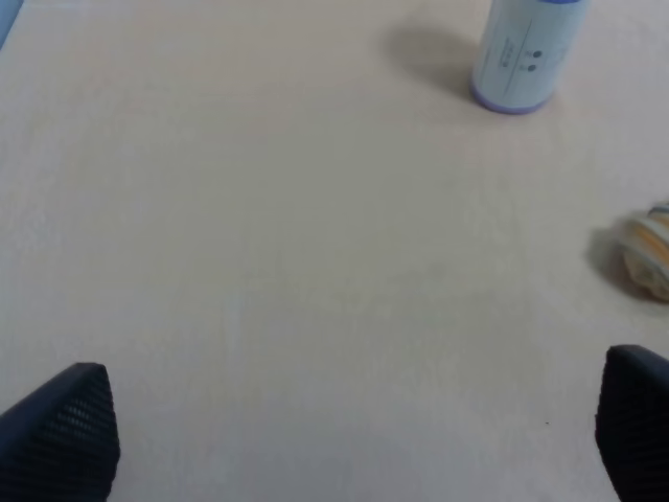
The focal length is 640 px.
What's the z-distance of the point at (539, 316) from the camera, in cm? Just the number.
40.8

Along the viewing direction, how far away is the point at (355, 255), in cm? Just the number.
42.7

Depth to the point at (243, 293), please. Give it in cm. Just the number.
40.7

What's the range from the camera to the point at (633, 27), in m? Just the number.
0.569

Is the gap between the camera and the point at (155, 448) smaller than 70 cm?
yes

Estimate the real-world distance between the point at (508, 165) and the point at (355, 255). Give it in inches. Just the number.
5.6

